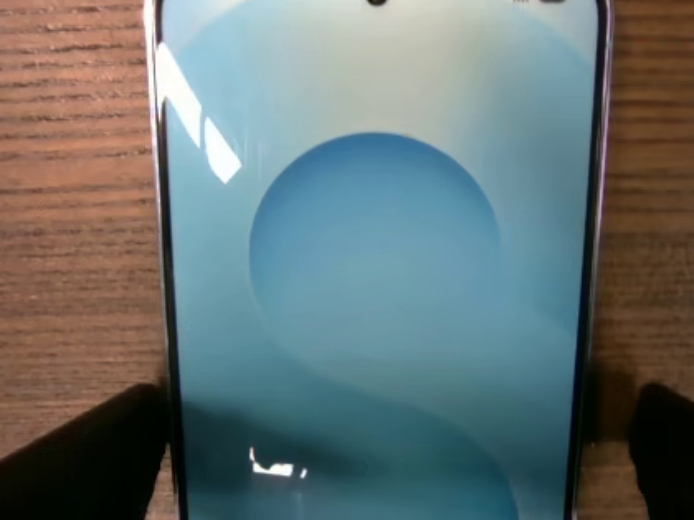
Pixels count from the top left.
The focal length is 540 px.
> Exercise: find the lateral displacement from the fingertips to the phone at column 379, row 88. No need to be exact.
left 3 millimeters
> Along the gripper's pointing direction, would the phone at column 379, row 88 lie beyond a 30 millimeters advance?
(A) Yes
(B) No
B
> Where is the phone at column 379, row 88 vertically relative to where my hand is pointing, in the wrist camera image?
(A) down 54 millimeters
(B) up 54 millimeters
B
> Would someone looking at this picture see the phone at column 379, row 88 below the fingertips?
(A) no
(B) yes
A
